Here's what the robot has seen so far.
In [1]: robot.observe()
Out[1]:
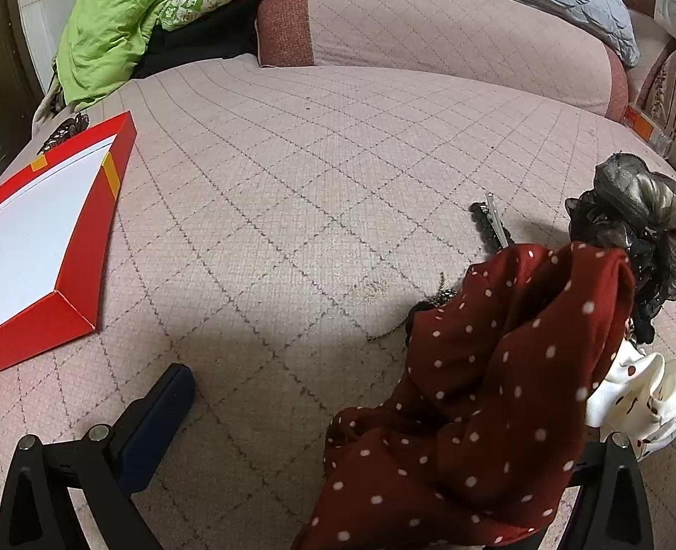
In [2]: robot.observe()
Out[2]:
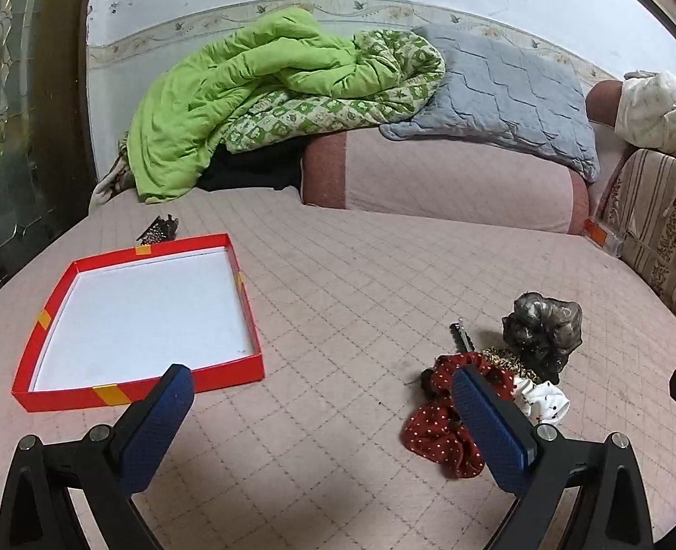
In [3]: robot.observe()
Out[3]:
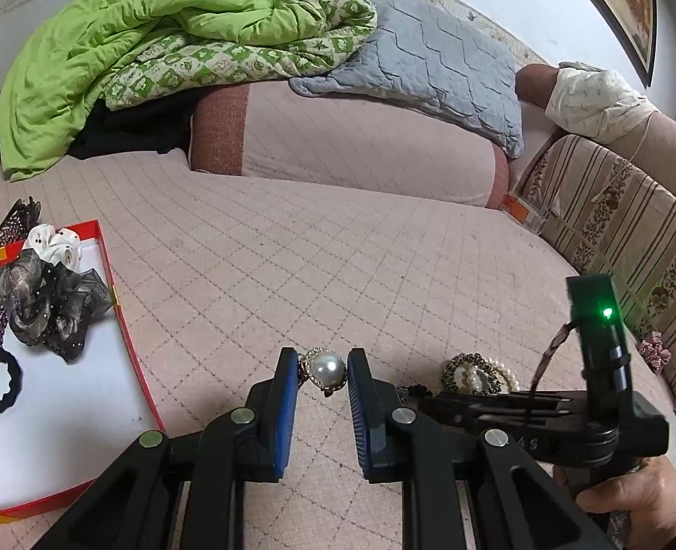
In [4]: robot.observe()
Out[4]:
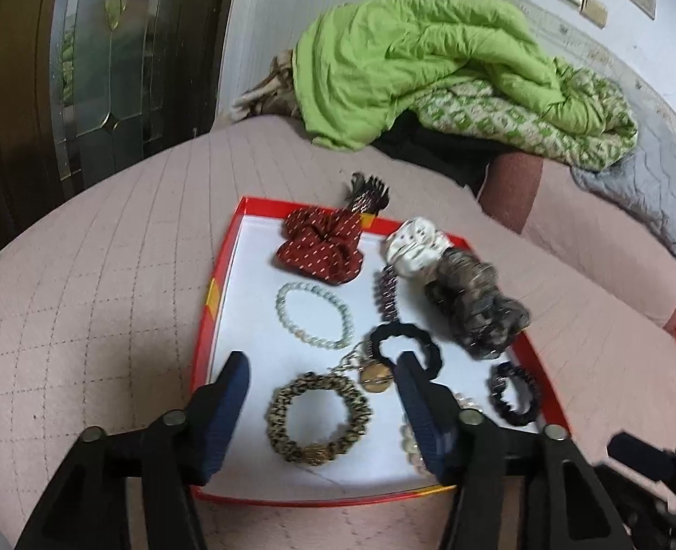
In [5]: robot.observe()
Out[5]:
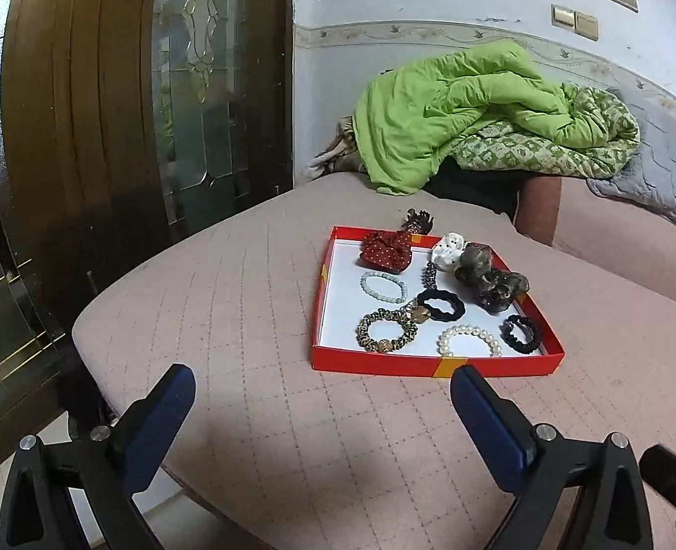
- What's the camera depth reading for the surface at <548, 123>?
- 55.9 centimeters
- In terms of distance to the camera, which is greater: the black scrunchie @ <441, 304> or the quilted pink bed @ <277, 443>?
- The black scrunchie
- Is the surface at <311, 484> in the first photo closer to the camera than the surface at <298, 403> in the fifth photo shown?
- Yes
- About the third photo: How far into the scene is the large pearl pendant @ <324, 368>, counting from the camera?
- 10.7 centimeters
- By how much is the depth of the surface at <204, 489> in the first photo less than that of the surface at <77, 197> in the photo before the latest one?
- 20.4 centimeters
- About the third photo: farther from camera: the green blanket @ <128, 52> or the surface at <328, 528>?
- The green blanket @ <128, 52>
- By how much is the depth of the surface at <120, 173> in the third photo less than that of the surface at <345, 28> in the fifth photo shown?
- 50.9 centimeters
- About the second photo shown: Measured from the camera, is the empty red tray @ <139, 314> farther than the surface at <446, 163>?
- No
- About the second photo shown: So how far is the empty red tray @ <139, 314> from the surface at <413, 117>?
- 67.1 centimeters
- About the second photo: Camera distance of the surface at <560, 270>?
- 47.2 centimeters
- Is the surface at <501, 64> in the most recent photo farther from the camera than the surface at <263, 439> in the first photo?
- Yes
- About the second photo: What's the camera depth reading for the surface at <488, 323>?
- 34.5 centimeters
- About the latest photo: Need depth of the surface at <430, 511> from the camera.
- 15.7 centimeters
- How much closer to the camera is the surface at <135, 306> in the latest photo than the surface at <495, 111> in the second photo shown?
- 26.4 centimeters
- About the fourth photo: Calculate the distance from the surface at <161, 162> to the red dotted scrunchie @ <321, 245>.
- 32.6 centimeters
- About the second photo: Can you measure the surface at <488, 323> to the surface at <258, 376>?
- 27.8 centimeters
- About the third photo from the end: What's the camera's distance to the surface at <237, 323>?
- 24.2 centimeters
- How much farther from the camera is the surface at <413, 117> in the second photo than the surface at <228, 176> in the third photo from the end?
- 13.8 centimeters
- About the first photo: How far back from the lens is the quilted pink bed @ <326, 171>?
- 18.8 centimeters
